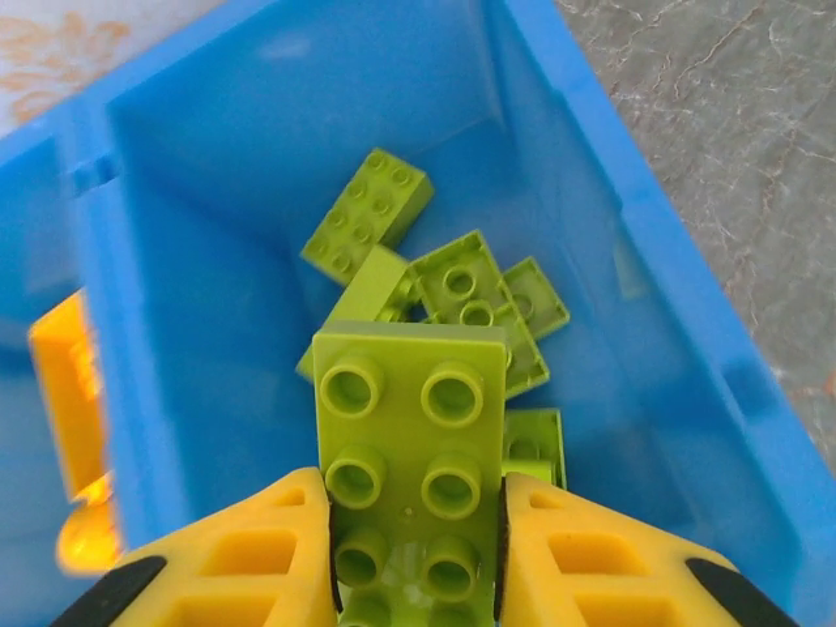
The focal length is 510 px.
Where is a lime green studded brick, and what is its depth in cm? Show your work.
Position in the image: (544, 312)
Opposite edges: (514, 267), (555, 330)
Size in pixels = √((555 - 514)² + (330 - 267)²) = 75 px
Actual size ≈ 3.2 cm
Depth = focal length · actual size / size in pixels = 510 · 3.2 / 75 = 21.8 cm
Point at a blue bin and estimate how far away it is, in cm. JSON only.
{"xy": [213, 150], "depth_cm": 21.0}
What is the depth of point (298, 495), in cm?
8.2
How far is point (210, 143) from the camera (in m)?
0.207
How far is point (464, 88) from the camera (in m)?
0.230
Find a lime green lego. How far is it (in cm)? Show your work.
Position in the image: (410, 392)
Opposite edges: (323, 472), (500, 476)
Size in pixels = √((500 - 323)² + (476 - 472)²) = 177 px
Actual size ≈ 2.9 cm
Depth = focal length · actual size / size in pixels = 510 · 2.9 / 177 = 8.4 cm
